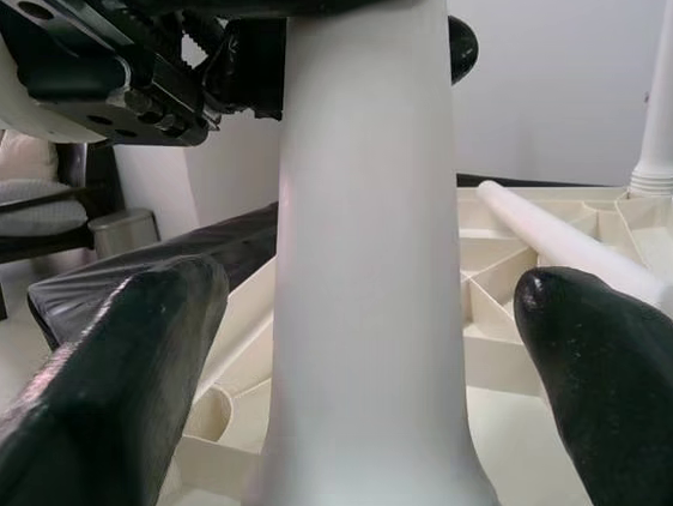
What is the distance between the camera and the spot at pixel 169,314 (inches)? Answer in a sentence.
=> The spot at pixel 169,314 appears at a camera distance of 2.9in.
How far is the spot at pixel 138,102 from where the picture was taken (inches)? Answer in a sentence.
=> From the look of it, the spot at pixel 138,102 is 4.3in from the camera.
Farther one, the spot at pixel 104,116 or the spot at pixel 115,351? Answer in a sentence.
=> Of the spot at pixel 104,116 and the spot at pixel 115,351, the one with the larger depth is the spot at pixel 104,116.
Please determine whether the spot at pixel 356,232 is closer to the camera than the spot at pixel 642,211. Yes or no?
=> Yes
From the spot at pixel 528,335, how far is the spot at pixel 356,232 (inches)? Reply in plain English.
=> Straight-line distance, the spot at pixel 528,335 to the spot at pixel 356,232: 1.6in.
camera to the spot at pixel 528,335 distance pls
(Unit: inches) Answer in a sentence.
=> The depth of the spot at pixel 528,335 is 3.8in.
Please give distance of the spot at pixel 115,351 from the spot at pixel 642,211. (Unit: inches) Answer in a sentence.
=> The direct distance between the spot at pixel 115,351 and the spot at pixel 642,211 works out to 21.6in.
